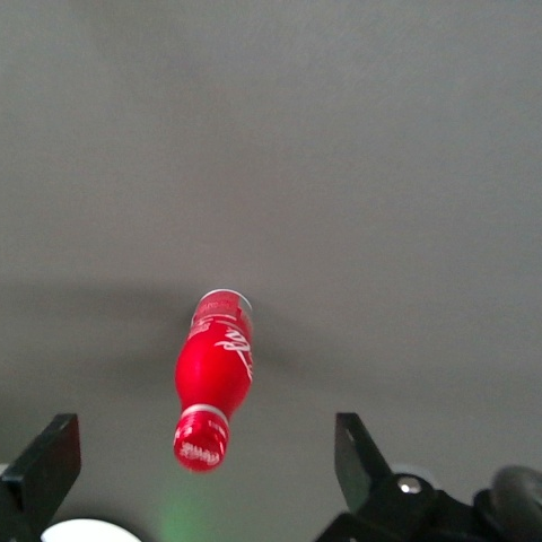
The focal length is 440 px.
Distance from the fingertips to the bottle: 8.4 cm.
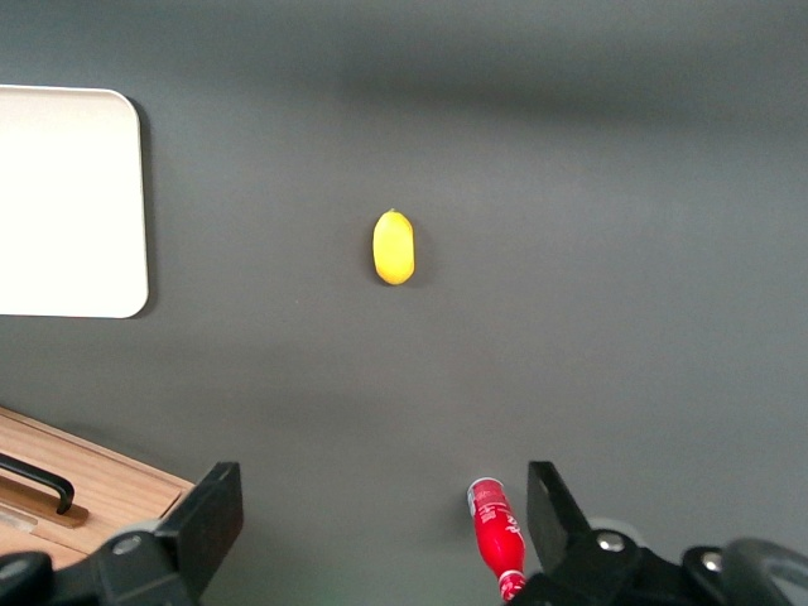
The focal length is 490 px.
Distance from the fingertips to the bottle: 43.3 cm.
